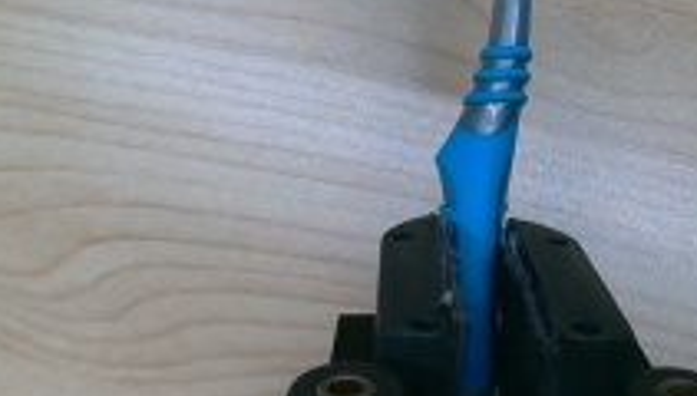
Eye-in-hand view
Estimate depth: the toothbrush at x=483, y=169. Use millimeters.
107 millimeters
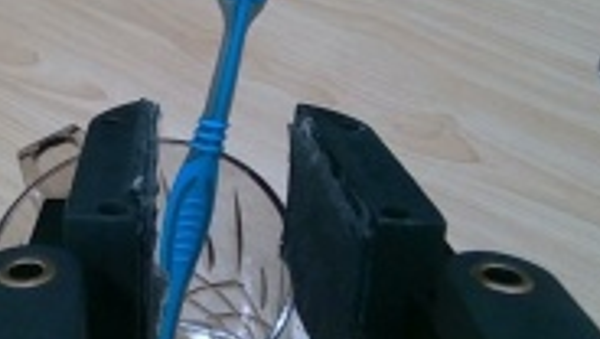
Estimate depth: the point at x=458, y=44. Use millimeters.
367 millimeters
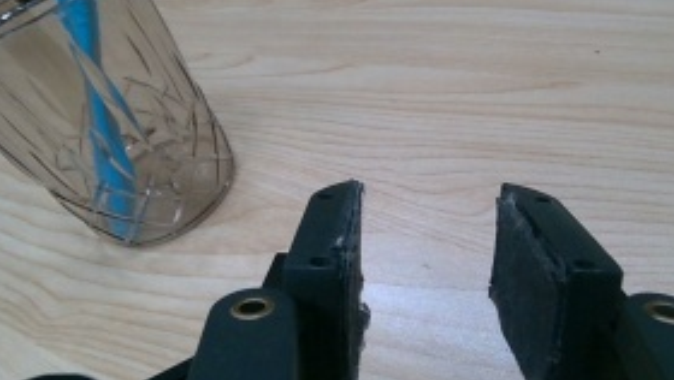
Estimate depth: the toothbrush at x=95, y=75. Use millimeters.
175 millimeters
